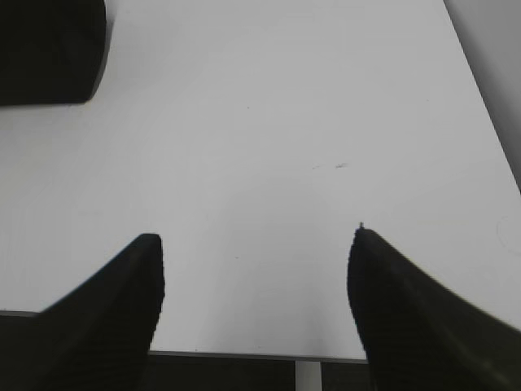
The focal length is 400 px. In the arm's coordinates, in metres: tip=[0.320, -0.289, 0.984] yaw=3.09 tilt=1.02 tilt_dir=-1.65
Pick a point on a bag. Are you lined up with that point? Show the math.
Bag: at (49, 49)
Spot straight below the gripper: (243, 373)
Offset right in the image ≈ -0.190 m
Offset up in the image ≈ 0.277 m
Image right, in the arm's axes = (cos(yaw), sin(yaw)) = (cos(3.09), sin(3.09)) = (-0.999, 0.052)
Image up, in the arm's axes = (-sin(yaw), cos(yaw)) = (-0.052, -0.999)
Move = offset right * image right + offset up * image up = -0.190 * (-0.999, 0.052) + 0.277 * (-0.052, -0.999) = (0.175, -0.287) m
Goal = tip + move = (0.320, -0.289) + (0.175, -0.287) = (0.495, -0.576) m
Length of the move = sqrt(0.175^2 + (-0.287)^2) = 0.336 m
Lined up (within 0.02 m)? 0.336 >= 0.02, so no
